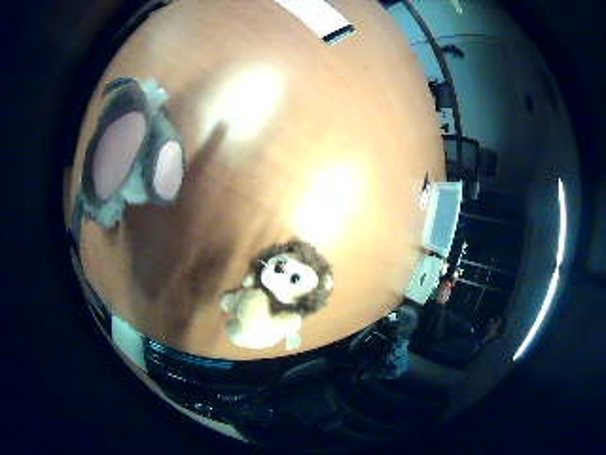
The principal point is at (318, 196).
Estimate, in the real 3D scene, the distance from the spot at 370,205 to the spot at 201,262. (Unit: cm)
Looks like 31.4 centimetres.
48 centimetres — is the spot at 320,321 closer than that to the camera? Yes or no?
yes
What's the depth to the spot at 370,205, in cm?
The spot at 370,205 sits about 30.4 centimetres away.
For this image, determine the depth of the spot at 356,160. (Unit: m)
Estimated at 0.258 metres.
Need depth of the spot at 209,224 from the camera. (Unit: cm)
It's 13.0 centimetres away.
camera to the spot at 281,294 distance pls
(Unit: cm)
Looks like 12.3 centimetres.
